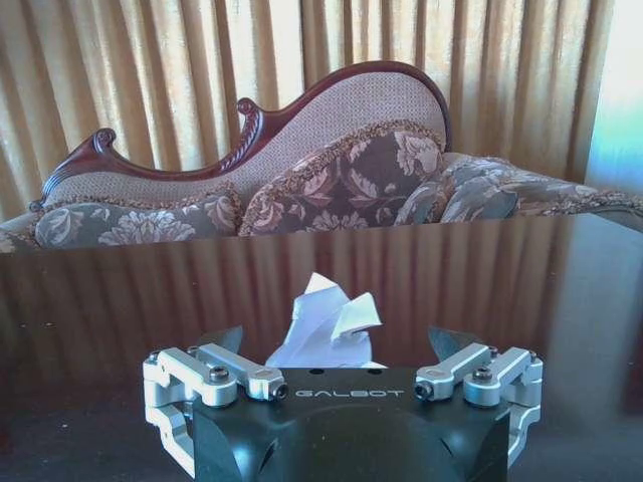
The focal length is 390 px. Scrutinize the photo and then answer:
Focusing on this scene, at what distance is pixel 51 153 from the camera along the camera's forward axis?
2.030 metres

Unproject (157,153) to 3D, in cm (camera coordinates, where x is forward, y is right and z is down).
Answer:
(204.6, -84.0, -47.6)

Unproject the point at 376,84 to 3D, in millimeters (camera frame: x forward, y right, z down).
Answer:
(1482, 221, -602)

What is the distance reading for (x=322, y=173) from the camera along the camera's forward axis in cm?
133.6

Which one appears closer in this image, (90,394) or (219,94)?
(90,394)

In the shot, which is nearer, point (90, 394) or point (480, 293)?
point (90, 394)

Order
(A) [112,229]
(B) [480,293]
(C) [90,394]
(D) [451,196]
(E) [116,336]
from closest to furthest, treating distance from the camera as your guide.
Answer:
(C) [90,394], (E) [116,336], (B) [480,293], (D) [451,196], (A) [112,229]

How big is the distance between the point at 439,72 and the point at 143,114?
5.046ft

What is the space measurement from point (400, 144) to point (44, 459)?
4.190 ft

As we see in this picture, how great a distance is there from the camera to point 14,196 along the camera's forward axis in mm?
2069

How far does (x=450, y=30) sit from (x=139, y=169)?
1.627 m

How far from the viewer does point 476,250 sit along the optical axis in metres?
0.385

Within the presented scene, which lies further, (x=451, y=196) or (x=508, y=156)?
(x=508, y=156)

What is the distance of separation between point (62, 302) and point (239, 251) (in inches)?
6.33

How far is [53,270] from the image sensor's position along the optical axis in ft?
1.239

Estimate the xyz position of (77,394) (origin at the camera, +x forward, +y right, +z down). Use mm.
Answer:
(215, -133, 83)

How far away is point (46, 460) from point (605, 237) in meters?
0.480

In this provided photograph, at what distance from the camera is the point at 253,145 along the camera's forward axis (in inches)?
61.52

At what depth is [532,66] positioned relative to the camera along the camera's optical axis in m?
2.046

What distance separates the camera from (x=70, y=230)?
4.287 feet

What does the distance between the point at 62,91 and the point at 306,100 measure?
1299 mm

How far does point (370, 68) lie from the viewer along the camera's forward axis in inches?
58.89

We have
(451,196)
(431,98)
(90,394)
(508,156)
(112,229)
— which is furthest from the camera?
(508,156)
